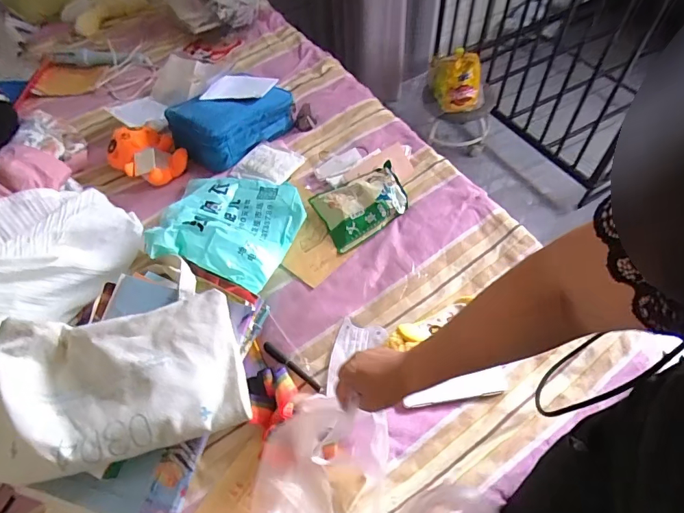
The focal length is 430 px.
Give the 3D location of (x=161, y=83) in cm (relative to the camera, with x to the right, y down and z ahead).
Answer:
(-52.6, -50.4, 125.6)

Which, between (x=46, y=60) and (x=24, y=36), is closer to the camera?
(x=46, y=60)

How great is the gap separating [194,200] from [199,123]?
0.204 meters

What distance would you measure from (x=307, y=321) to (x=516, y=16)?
1869 millimetres

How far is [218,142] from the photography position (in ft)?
3.288

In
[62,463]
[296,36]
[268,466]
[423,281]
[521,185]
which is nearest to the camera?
[62,463]

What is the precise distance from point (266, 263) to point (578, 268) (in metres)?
0.575

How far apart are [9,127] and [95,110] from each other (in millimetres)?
278

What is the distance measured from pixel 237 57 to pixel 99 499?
4.388 feet

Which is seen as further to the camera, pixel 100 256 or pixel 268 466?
pixel 100 256

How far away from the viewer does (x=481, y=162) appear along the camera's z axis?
6.092ft

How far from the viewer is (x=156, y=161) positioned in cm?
100.0

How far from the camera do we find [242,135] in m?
1.022

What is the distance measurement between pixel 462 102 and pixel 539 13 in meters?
0.751

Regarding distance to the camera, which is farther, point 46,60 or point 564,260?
point 46,60

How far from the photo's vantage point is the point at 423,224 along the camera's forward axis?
94.1 cm

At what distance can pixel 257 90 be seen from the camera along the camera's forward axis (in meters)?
1.181

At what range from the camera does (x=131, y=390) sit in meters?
0.525

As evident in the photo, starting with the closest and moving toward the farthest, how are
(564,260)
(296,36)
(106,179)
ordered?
(564,260) → (106,179) → (296,36)

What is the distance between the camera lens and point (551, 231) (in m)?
1.721

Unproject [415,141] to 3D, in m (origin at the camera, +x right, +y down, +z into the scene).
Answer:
(0.184, -0.286, 1.076)

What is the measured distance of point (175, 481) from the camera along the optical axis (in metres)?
0.538

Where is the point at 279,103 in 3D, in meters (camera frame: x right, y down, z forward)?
(-0.161, -0.393, 1.108)
